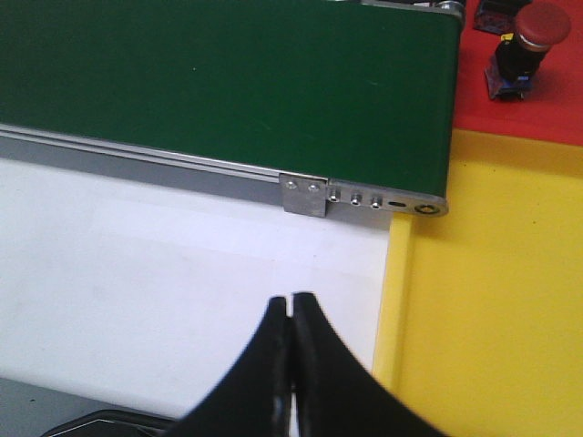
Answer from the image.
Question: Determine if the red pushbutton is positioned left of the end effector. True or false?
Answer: false

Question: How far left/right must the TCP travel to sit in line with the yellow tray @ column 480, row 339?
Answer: right by 13.2 cm

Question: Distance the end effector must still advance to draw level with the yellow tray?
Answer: 16.3 cm

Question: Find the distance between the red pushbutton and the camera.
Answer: 31.4 cm

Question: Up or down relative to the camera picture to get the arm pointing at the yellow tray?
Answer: down

